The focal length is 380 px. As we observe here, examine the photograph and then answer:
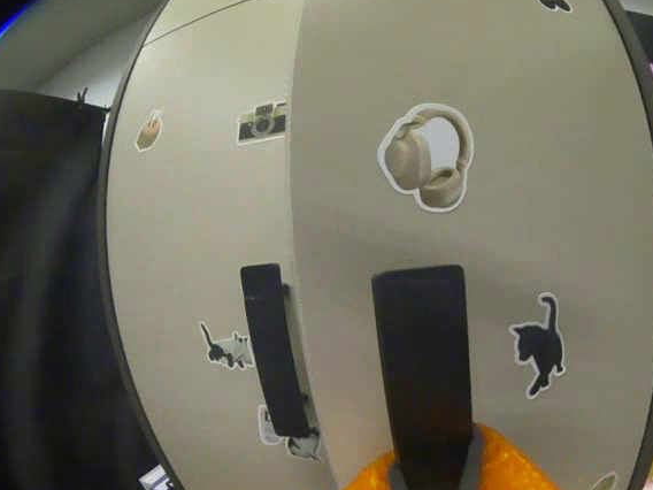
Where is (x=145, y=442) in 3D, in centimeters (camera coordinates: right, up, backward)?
(-22.7, -22.9, -32.6)

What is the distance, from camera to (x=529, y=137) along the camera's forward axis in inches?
3.58

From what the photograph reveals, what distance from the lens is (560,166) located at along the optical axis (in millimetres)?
90

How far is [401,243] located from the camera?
93mm

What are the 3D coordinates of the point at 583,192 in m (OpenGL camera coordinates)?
(0.074, 0.021, -0.089)

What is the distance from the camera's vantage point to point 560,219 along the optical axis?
0.090 m

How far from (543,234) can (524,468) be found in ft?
0.250

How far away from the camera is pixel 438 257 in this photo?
9.3cm

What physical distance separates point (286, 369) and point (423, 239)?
6.3 centimetres

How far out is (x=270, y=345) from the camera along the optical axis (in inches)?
4.44

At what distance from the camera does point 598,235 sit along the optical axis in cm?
8.9

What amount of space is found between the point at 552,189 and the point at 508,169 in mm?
15

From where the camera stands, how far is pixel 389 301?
8.7 cm

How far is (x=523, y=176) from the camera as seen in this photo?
9.1cm

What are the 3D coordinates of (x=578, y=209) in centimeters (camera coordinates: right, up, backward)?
(7.3, 1.5, -9.0)
